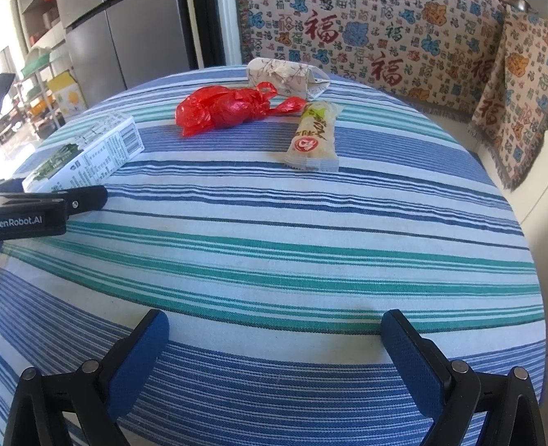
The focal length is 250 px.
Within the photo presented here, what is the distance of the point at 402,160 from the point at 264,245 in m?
0.144

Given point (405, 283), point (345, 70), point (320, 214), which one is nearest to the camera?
point (405, 283)

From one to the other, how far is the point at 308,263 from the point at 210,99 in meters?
0.184

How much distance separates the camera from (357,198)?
0.544ft

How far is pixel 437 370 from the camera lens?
5.9 cm

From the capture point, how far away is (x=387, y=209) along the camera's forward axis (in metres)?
0.158

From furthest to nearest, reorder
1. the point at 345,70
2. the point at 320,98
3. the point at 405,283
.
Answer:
the point at 345,70
the point at 320,98
the point at 405,283

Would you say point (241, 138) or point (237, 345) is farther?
point (241, 138)

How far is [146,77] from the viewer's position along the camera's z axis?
952 mm

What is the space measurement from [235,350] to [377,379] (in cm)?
6.8

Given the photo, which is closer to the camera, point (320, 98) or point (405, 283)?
point (405, 283)

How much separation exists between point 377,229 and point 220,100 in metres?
0.176

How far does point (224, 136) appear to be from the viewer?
22.0 centimetres

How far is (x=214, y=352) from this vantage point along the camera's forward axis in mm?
105

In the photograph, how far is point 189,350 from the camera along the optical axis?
106 mm

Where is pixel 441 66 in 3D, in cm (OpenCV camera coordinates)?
(58.8, -56.5, 62.2)

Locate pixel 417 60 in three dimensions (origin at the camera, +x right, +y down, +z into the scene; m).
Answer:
(0.498, -0.579, 0.648)

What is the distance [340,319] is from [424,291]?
53mm

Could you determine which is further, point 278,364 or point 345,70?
point 345,70

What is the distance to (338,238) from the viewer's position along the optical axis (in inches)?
5.70

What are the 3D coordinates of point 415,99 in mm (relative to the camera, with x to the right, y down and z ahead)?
(527, -472, 768)

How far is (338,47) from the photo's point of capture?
2.374 feet

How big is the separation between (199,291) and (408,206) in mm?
146
